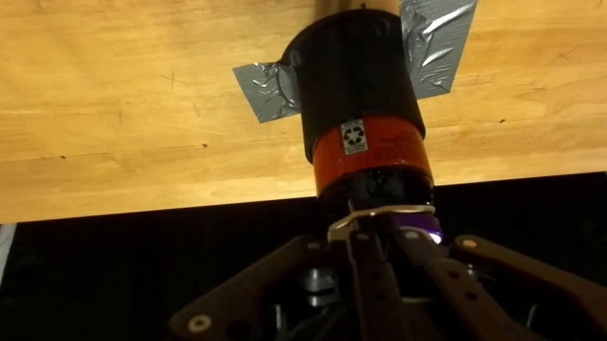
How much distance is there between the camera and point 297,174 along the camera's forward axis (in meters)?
0.415

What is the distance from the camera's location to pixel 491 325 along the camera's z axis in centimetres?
7.6

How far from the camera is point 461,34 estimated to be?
24.3 cm

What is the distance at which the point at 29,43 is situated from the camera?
8.45 inches

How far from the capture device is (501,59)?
27.3 centimetres

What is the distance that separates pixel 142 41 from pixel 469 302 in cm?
23.0

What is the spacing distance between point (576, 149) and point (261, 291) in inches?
19.08

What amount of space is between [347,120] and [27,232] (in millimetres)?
806

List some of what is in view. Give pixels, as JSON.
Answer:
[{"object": "thin pale rubber band", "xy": [403, 208]}]

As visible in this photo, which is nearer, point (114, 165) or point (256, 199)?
point (114, 165)

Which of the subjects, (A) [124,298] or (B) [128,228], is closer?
(A) [124,298]

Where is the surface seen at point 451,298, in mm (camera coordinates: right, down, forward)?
(38, 33, 90)

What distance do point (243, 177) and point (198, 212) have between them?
0.359 meters

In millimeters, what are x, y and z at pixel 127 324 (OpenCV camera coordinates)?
(-320, 274, 628)

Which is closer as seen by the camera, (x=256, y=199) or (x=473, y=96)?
(x=473, y=96)

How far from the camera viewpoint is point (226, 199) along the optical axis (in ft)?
1.488

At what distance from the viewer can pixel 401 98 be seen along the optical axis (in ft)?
0.640

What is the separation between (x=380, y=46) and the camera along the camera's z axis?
21.1 centimetres
